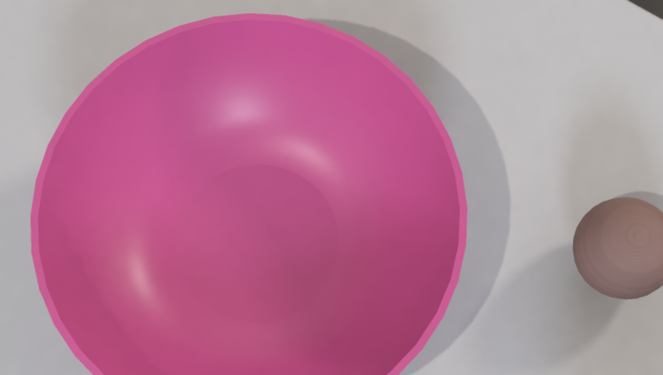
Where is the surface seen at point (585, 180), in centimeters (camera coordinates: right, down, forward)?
(11.4, -0.3, 48.5)

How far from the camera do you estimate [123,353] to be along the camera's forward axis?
16.99 inches

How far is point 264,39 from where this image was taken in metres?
0.458

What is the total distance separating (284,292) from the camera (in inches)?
18.37

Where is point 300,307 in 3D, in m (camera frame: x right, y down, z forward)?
(-0.013, 0.051, 0.465)

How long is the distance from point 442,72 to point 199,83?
113 mm

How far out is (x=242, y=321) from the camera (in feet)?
1.519

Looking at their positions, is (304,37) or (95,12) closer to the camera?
(304,37)

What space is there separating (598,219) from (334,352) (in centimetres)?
12.1

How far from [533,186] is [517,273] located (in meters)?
0.041

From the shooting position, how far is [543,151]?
489mm

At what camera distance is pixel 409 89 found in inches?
17.37

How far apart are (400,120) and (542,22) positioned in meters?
0.101

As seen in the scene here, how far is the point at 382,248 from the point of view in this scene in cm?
46.4

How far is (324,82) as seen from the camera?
18.40 inches

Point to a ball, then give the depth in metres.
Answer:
(621,248), 0.434 metres
